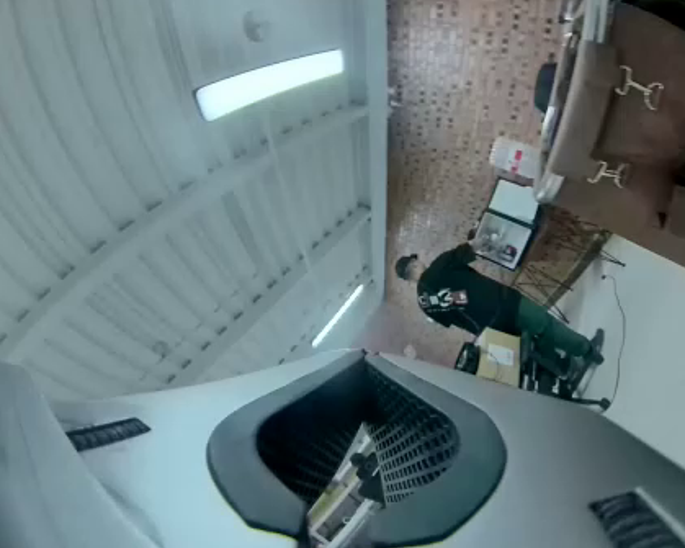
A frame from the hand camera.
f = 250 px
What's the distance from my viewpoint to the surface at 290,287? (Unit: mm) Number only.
3723

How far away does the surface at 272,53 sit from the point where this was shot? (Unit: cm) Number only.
171.3

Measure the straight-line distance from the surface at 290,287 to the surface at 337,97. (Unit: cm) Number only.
275.6

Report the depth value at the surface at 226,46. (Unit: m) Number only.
1.408

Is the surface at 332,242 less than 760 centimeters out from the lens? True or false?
True

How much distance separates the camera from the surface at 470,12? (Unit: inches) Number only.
53.9

